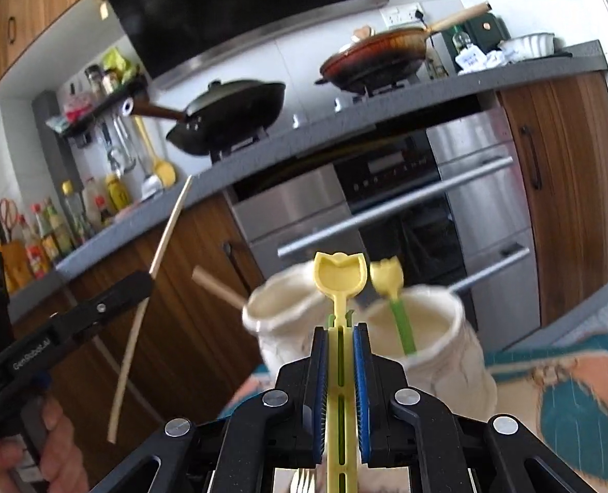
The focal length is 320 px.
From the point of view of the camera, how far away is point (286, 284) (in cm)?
27.8

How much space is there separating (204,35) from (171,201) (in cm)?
73.2

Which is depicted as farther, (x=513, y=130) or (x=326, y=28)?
(x=326, y=28)

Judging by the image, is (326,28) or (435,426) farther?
(326,28)

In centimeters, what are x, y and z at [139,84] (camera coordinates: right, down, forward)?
(-62.5, -59.8, 96.2)

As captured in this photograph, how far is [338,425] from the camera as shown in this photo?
0.098 meters

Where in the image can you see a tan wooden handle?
[218,287]

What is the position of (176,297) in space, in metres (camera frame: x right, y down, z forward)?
(-0.269, 0.104, 0.627)

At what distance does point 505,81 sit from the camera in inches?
19.24

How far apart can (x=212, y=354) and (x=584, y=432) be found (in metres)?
0.681

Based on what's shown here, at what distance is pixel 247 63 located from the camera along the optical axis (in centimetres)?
101.2

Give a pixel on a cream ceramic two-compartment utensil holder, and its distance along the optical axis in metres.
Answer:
(435, 357), 0.165 metres

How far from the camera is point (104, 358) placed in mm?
659

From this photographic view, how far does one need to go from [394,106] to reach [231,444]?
1.847 feet

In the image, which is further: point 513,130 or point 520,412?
point 513,130

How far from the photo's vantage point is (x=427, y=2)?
0.926 m

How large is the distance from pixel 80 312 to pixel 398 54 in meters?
0.818

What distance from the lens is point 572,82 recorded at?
0.500 meters

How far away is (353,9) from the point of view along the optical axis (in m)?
0.919
